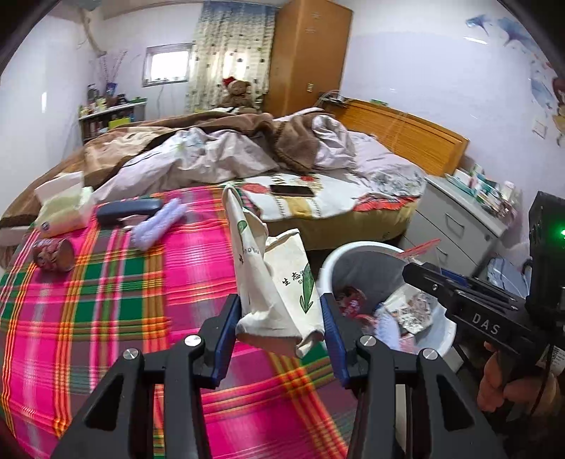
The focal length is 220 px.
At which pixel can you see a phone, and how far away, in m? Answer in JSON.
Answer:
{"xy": [291, 191], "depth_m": 0.765}

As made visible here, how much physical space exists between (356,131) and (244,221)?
1.754m

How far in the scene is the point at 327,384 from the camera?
0.185 meters

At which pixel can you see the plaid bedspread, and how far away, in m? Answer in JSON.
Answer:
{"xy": [124, 282], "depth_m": 0.239}

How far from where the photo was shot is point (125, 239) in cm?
30.2

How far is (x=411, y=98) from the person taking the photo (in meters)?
1.039

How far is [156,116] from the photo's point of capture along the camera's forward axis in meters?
1.942

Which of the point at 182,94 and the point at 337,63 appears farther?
the point at 182,94

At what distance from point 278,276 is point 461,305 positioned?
0.368 ft

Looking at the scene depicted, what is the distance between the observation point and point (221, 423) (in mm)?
140

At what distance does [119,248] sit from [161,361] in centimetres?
30.8

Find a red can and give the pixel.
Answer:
(53, 254)

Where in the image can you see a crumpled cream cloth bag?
(279, 282)

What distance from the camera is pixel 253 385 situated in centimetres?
17.7

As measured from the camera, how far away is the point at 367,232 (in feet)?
2.657

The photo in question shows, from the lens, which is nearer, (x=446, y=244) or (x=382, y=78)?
(x=446, y=244)

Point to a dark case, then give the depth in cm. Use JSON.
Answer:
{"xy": [129, 210], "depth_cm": 32.2}

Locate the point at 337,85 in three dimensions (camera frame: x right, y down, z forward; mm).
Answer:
(576, -1574, 1693)

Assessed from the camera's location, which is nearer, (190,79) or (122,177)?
(122,177)

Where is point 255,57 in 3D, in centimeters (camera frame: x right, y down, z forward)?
(-27.4, -216.3, 182.0)

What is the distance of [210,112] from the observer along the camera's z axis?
1.274m

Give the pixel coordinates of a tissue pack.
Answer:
(64, 208)

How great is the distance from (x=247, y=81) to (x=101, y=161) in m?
2.118
